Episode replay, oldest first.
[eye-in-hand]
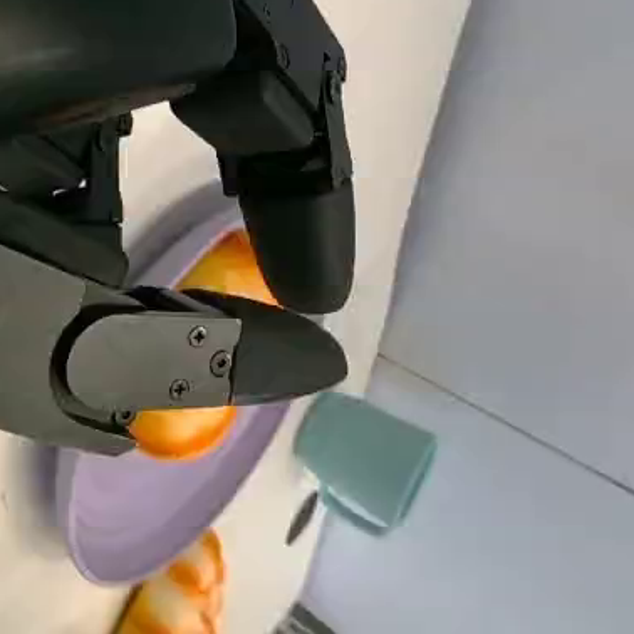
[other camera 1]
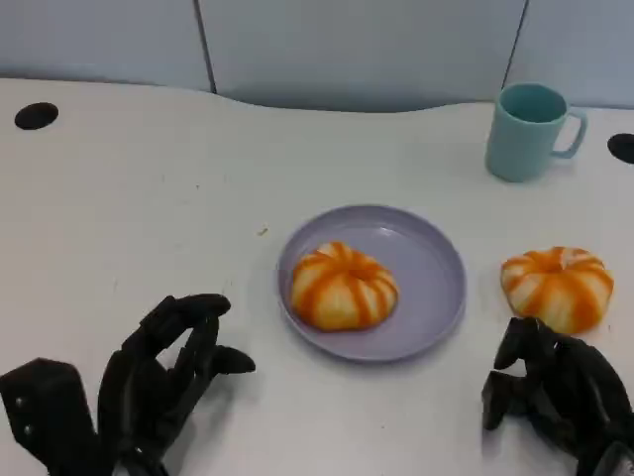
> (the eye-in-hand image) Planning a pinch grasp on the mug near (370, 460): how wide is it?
~100mm
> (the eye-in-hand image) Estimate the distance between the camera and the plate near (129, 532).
~331mm
